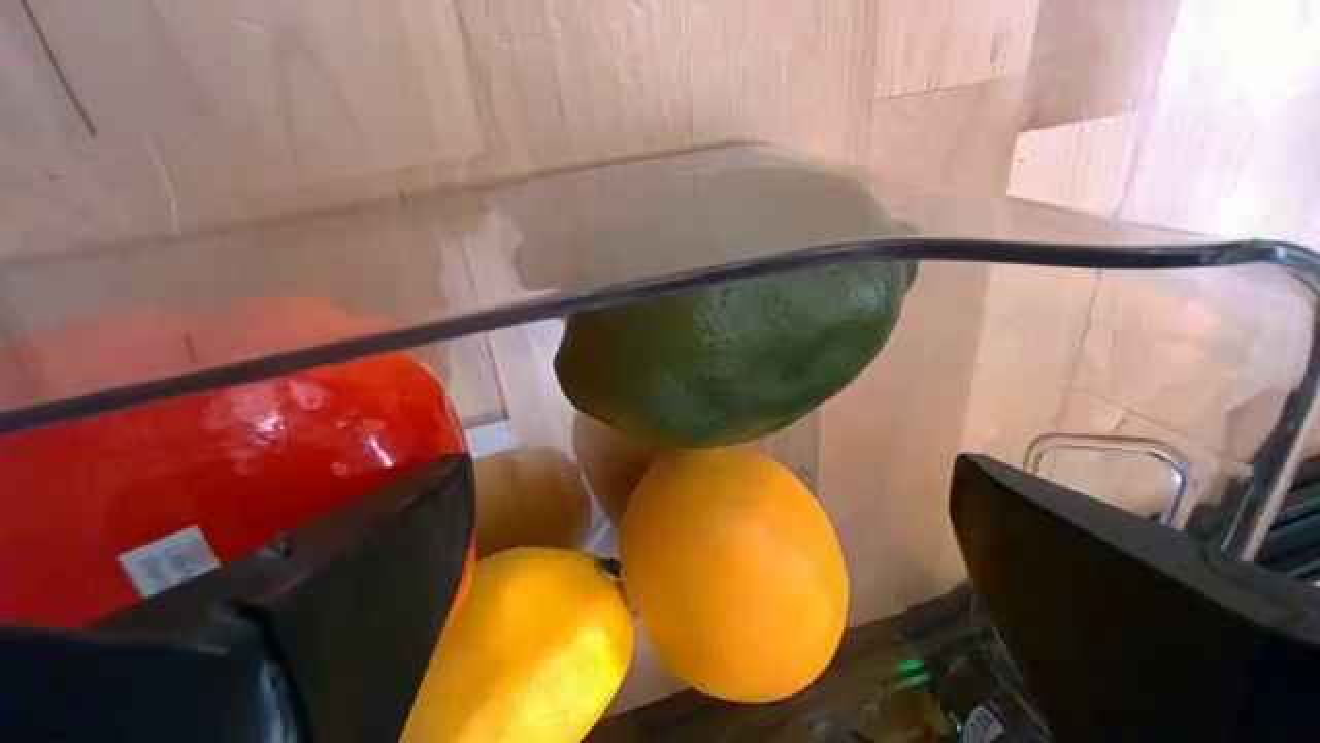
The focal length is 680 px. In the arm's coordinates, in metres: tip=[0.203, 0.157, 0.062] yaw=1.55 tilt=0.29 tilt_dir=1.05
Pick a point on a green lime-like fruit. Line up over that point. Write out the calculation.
Green lime-like fruit: pixel (733, 341)
Spot straight below the gripper: (687, 423)
Offset right in the image ≈ 0.007 m
Offset up in the image ≈ 0.017 m
Image right, in the arm's axes = (cos(yaw), sin(yaw)) = (cos(1.55), sin(1.55)) = (0.021, 1.000)
Image up, in the arm's axes = (-sin(yaw), cos(yaw)) = (-1.000, 0.021)
Move = offset right × image right + offset up × image up = 0.007 × (0.021, 1.000) + 0.017 × (-1.000, 0.021) = (-0.017, 0.007) m
Target = tip + move = (0.203, 0.157) + (-0.017, 0.007) = (0.186, 0.164) m
Length of the move = √((-0.017)² + 0.007²) = 0.018 m
Lined up already (within 0.02 m)? 0.018 < 0.02, so yes
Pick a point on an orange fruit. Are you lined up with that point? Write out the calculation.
Orange fruit: pixel (733, 568)
Spot straight below the gripper: (687, 423)
Offset right in the image ≈ 0.013 m
Offset up in the image ≈ -0.045 m
Image right, in the arm's axes = (cos(yaw), sin(yaw)) = (cos(1.55), sin(1.55)) = (0.021, 1.000)
Image up, in the arm's axes = (-sin(yaw), cos(yaw)) = (-1.000, 0.021)
Move = offset right × image right + offset up × image up = 0.013 × (0.021, 1.000) + (-0.045) × (-1.000, 0.021) = (0.045, 0.012) m
Target = tip + move = (0.203, 0.157) + (0.045, 0.012) = (0.248, 0.169) m
Length of the move = √(0.045² + 0.012²) = 0.047 m
Lined up (within 0.02 m)? 0.047 ≥ 0.02, so no
